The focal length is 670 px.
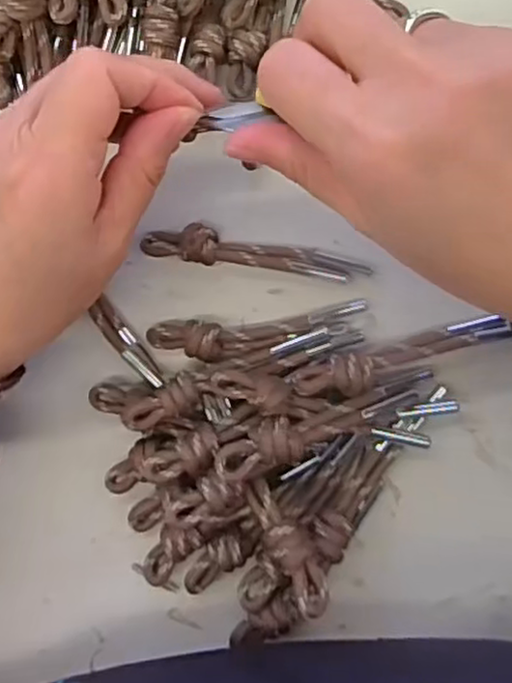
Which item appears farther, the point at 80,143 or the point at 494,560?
the point at 494,560

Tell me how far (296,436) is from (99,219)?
0.104m

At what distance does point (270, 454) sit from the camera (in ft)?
0.825

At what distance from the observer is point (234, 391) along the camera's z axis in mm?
268

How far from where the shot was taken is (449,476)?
0.936 feet

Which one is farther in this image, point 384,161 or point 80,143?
point 80,143

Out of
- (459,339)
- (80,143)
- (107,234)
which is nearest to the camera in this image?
(80,143)

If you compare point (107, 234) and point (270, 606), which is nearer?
point (107, 234)

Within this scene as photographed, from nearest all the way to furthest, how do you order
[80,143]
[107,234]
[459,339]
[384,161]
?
1. [384,161]
2. [80,143]
3. [107,234]
4. [459,339]

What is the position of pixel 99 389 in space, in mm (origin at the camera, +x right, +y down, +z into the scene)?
(-64, 18, 284)

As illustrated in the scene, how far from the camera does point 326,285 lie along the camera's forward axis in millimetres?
281

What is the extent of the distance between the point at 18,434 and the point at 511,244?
0.747 feet

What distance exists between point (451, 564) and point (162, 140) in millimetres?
198

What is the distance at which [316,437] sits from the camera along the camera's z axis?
0.847 feet

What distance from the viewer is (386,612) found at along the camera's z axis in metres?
0.290

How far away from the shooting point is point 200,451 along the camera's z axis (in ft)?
0.862

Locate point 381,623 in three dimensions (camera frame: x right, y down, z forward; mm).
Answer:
(49, 106, 291)

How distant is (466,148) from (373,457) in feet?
0.470

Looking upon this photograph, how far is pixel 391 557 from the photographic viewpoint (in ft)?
0.947

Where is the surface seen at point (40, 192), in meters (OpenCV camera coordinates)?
(-0.064, -0.045, 0.195)

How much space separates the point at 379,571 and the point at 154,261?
15.4cm

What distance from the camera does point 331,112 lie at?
17.3 cm

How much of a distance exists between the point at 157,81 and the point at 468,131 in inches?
3.95
